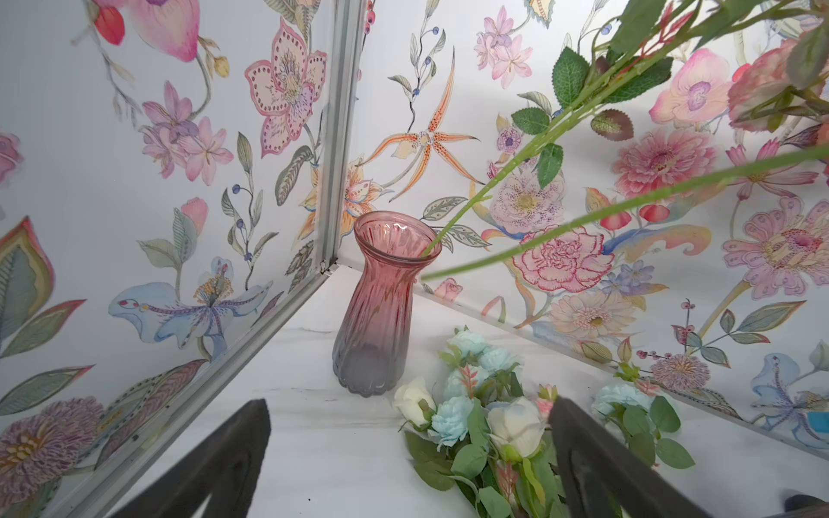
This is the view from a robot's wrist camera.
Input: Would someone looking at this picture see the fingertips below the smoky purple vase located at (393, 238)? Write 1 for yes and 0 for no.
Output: 1
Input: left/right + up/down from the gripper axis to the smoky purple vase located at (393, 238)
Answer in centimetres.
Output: left: 2.1 and down: 5.9
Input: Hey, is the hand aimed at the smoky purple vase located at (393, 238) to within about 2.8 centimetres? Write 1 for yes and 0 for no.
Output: 0
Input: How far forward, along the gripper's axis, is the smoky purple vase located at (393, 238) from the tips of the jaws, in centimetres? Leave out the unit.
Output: 26.5
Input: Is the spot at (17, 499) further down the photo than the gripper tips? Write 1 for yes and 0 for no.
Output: 1
